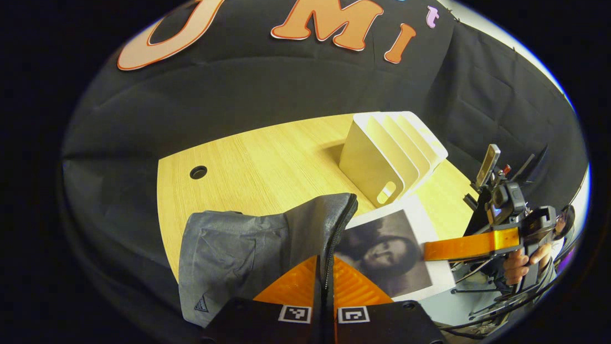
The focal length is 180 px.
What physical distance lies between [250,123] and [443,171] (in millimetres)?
905

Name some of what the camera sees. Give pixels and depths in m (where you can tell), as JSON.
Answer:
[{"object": "white slotted bookshelf", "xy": [390, 154], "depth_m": 0.454}, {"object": "wooden table", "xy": [280, 154], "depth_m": 0.603}, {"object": "grey schoolbag", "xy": [234, 254]}, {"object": "book", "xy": [390, 248], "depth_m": 0.151}]

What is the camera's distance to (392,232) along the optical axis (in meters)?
0.163

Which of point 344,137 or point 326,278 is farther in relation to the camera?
point 344,137

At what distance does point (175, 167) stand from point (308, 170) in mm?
475

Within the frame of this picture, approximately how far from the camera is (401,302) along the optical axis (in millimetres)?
54

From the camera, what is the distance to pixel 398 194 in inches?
15.19

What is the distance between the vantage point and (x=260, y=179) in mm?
510

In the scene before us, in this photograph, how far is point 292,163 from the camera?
0.575m

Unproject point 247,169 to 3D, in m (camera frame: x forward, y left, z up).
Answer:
(0.535, 0.183, 0.012)

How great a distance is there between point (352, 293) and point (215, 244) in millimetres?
323

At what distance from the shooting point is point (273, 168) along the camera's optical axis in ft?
1.808

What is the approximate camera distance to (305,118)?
783 mm

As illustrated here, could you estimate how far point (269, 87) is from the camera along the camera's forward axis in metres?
0.565

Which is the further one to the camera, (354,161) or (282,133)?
(282,133)

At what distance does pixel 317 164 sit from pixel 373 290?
20.48 inches

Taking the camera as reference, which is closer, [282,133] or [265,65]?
[265,65]

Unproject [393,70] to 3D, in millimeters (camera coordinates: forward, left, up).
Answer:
(690, -428, 614)
